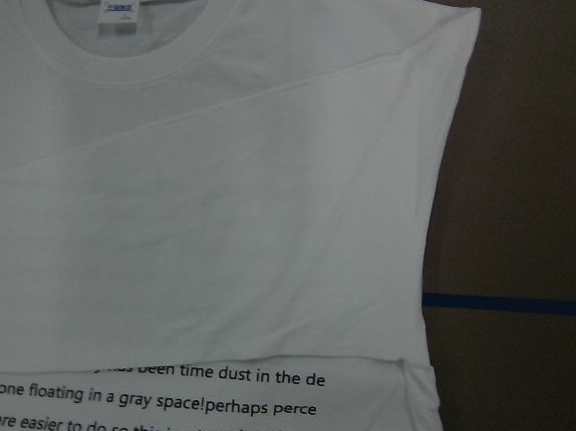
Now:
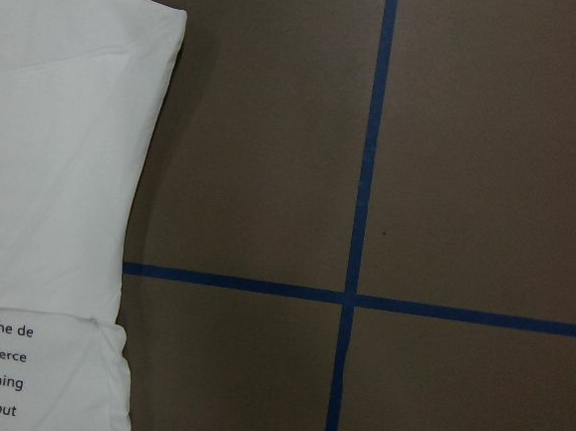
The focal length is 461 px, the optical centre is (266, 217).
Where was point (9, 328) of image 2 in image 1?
[296, 378]
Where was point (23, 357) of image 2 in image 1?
[312, 410]
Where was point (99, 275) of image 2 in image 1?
[398, 310]
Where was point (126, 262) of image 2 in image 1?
[424, 293]
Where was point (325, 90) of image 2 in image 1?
out of view
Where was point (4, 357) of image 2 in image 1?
[290, 411]
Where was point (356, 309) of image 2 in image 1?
out of view
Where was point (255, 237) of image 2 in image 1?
[569, 257]
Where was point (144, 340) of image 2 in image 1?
[451, 382]
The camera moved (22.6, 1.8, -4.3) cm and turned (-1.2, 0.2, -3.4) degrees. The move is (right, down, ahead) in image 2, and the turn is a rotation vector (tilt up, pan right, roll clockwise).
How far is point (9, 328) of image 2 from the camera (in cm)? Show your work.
Match in image 1: (296, 378)
Lens distortion: small
Without the rotation = (296, 378) rotated by (1.2, -0.2, 3.4) degrees = (285, 369)
Disparity in x = 285 - 9 = 276 px
Pixels from centre = 285 - 266 = 19 px
Depth = (focal length × move right - pixels from centre × move ahead) / disparity = (461 × 22.6 - 19 × (-4.3)) / 276 = (10418.6 - (-81.7)) / 276 = 10500.3 / 276 = 38.0 cm
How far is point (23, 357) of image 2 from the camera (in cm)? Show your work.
Match in image 1: (312, 410)
Lens distortion: small
Without the rotation = (312, 410) rotated by (1.2, -0.2, 3.4) degrees = (299, 401)
Disparity in x = 299 - 23 = 276 px
Pixels from centre = 299 - 266 = 33 px
Depth = (focal length × move right - pixels from centre × move ahead) / disparity = (461 × 22.6 - 33 × (-4.3)) / 276 = (10418.6 - (-141.9)) / 276 = 10560.5 / 276 = 38.3 cm
